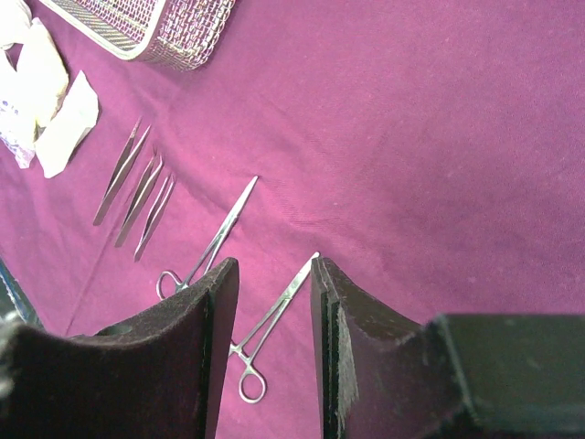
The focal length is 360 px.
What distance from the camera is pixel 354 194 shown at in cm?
24.5

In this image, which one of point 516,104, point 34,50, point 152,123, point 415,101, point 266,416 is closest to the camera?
point 516,104

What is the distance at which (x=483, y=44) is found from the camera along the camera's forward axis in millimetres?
205

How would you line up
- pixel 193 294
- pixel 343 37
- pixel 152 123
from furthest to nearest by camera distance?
pixel 152 123, pixel 343 37, pixel 193 294

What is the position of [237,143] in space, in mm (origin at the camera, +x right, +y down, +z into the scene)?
(-46, -65, 293)

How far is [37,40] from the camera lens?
1.347 feet

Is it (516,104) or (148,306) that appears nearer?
(516,104)

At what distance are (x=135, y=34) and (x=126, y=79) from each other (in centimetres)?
4.3

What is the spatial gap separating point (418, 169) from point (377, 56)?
8.1 centimetres

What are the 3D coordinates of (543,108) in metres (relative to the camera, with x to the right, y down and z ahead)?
(0.135, -0.062, 0.191)

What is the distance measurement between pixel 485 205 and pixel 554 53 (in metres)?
0.086

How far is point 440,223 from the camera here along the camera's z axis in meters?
0.218

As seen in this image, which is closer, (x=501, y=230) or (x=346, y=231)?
(x=501, y=230)

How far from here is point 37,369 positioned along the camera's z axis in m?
0.035

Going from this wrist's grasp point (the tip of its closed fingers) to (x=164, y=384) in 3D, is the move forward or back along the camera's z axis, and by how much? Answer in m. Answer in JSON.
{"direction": "back", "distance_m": 0.089}

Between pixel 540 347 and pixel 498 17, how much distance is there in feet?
0.758

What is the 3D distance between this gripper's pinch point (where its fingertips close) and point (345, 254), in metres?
0.109

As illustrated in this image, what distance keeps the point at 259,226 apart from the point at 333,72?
0.125 m

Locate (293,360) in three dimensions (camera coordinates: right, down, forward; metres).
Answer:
(0.001, 0.104, 0.272)

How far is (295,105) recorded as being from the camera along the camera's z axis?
0.266 meters

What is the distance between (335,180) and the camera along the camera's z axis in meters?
0.251

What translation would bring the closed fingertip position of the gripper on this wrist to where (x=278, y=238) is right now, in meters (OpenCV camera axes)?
(-0.003, -0.005, 0.126)

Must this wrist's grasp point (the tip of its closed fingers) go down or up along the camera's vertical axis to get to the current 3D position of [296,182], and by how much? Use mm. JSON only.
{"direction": "up", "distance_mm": 47}

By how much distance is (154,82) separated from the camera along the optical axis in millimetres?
338

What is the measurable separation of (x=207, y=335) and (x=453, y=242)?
171 millimetres

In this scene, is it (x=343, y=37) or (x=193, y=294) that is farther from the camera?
(x=343, y=37)

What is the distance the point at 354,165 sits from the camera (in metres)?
0.245
